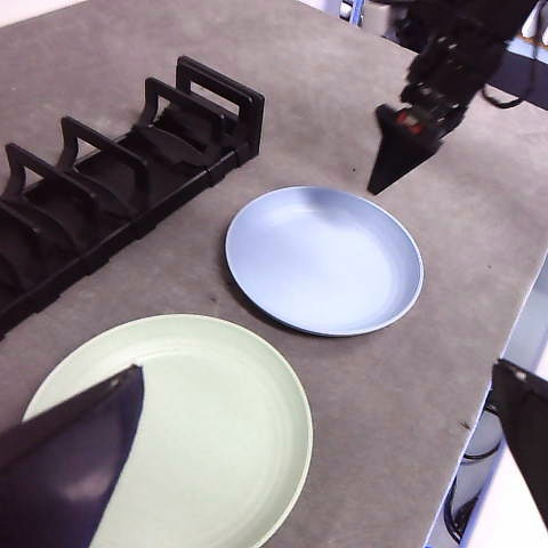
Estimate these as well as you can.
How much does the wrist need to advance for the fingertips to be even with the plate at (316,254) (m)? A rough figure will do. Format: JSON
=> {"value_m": 0.40}
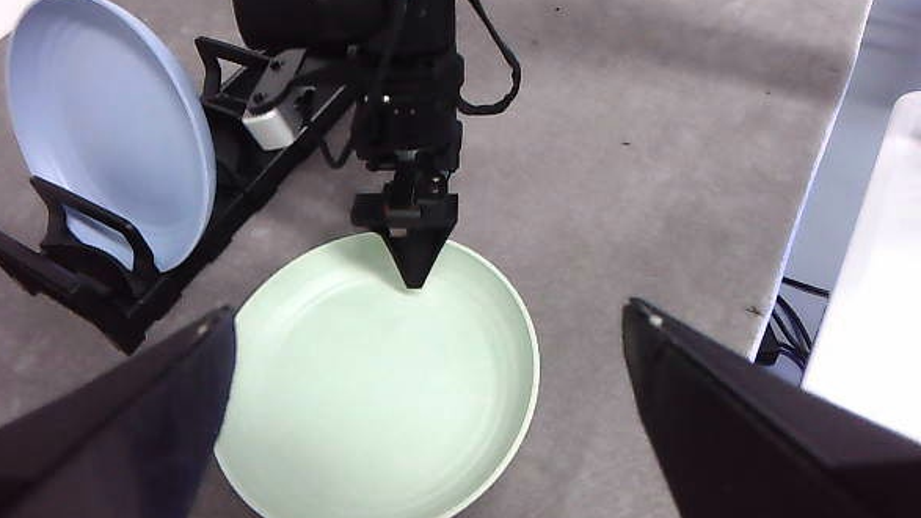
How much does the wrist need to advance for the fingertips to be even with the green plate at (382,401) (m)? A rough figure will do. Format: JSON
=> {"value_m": 0.25}
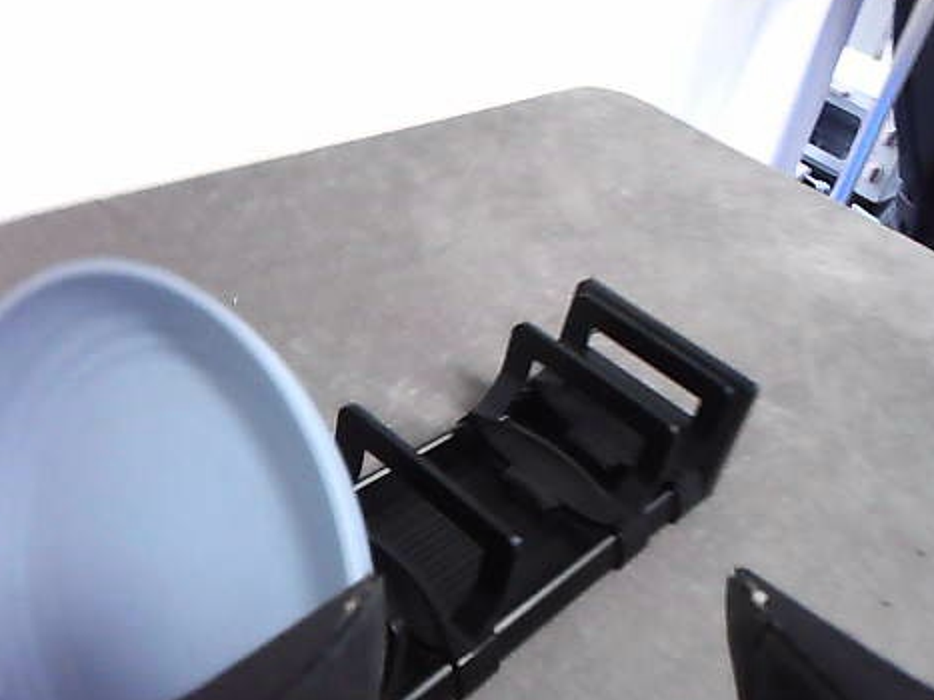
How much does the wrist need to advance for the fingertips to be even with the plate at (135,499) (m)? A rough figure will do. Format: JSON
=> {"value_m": 0.15}
